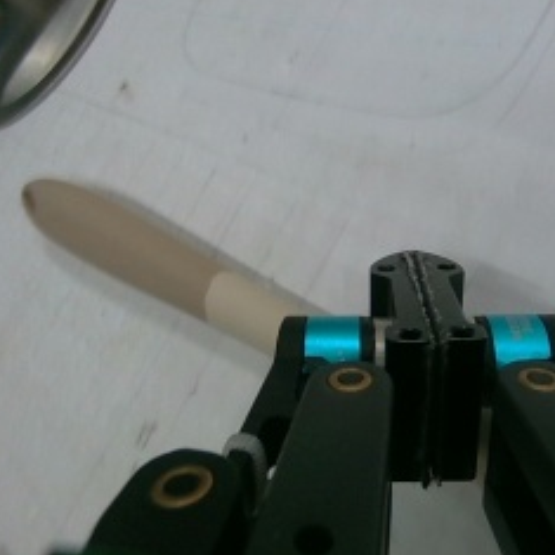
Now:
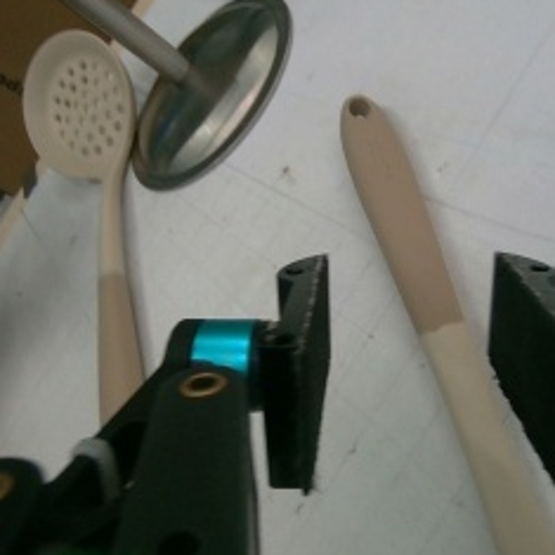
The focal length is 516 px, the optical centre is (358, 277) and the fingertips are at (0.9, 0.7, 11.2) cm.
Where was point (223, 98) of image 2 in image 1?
[54, 15]
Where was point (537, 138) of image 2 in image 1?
[393, 8]
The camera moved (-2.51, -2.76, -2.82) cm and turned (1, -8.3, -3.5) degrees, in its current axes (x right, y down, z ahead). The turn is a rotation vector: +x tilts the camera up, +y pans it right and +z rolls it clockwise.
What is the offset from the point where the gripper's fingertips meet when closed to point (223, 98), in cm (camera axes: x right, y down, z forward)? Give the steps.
Same point in image 1: (54, 15)
Lens distortion: small
Without the rotation = (54, 15) rotated by (-1, 8.3, 3.5) degrees = (164, 29)
Shift in y = 29 - 98 = -69 px
Pixels from centre = 29 - 277 = -248 px
Depth = (focal length * move down - pixels from centre * move ahead) / shift = (516 * (-2.76) - (-248) * (-2.82)) / (-69) = (-1424.16 - 699.36) / (-69) = -2123.52 / (-69) = 30.8 cm
Right of the camera ≈ -8.1 cm
Down from the camera ≈ -10.8 cm
Offset = (right, down, depth) - fingertips = (-8.1, -10.8, 30.8) - (0.9, 0.7, 11.2) = (-9.0, -11.5, 19.6) cm
Between the fingers? no
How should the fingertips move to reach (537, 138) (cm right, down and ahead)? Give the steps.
Same point in image 1: (393, 8)
Lens distortion: small
Without the rotation = (393, 8) rotated by (-1, 8.3, 3.5) degrees = (485, 18)
Shift in y = 18 - 138 = -120 px
Pixels from centre = 18 - 277 = -259 px
Depth = (focal length * move down - pixels from centre * move ahead) / shift = (516 * (-2.76) - (-259) * (-2.82)) / (-120) = (-1424.16 - 730.38) / (-120) = -2154.54 / (-120) = 18.0 cm
Right of the camera = (x - centre x) * depth / focal length = (537 - 358) * 18.0 / 516 = 6.2 cm
Down from the camera = (y - centre y) * depth / focal length = (138 - 277) * 18.0 / 516 = -4.8 cm
Offset = (right, down, depth) - fingertips = (6.2, -4.8, 18.0) - (0.9, 0.7, 11.2) = (5.3, -5.5, 6.8) cm
Between the fingers? no
